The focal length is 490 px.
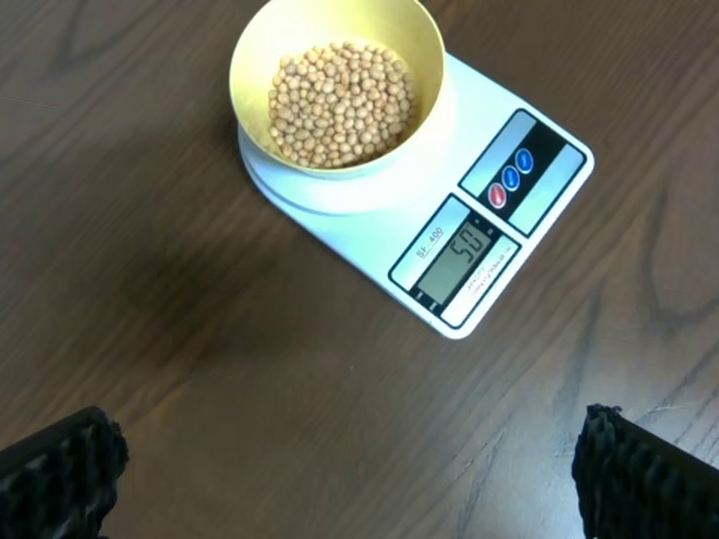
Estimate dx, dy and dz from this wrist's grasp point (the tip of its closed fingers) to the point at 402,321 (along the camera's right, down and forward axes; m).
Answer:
(0.030, -0.001, 0.218)

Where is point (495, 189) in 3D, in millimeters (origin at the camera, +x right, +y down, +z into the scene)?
(85, -50, 307)

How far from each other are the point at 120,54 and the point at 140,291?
0.637ft

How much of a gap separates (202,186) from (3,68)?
210mm

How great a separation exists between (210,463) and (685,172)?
358mm

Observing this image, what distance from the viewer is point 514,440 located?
29.2 cm

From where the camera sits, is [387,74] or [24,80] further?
[24,80]

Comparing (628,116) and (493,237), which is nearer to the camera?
(493,237)

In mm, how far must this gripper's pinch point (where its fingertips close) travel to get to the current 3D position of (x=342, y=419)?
217

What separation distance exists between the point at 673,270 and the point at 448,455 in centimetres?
18.1

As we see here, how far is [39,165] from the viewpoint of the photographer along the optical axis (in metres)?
0.365

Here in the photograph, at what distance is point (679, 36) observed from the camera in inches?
13.26

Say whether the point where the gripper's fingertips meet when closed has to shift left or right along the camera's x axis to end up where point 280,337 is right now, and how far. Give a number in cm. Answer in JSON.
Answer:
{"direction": "left", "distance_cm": 4.9}

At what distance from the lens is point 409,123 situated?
292mm

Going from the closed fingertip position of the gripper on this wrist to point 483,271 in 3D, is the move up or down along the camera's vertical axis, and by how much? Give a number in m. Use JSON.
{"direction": "up", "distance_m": 0.032}

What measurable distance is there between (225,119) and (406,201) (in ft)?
0.507

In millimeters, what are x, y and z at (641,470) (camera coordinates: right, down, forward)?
(44, 32, 76)

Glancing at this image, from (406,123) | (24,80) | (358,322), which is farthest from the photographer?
(24,80)

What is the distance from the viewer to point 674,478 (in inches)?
2.75

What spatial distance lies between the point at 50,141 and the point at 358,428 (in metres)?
0.317

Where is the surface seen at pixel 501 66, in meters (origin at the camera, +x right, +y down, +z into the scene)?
(0.100, -0.144, 0.345)

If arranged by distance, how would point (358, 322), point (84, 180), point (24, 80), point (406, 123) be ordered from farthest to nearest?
point (24, 80), point (84, 180), point (358, 322), point (406, 123)

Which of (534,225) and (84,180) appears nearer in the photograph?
(534,225)

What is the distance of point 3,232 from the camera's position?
35.6 cm

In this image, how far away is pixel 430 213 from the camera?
305 mm

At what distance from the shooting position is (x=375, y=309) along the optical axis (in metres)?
0.317

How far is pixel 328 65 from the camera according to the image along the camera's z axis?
30.1cm
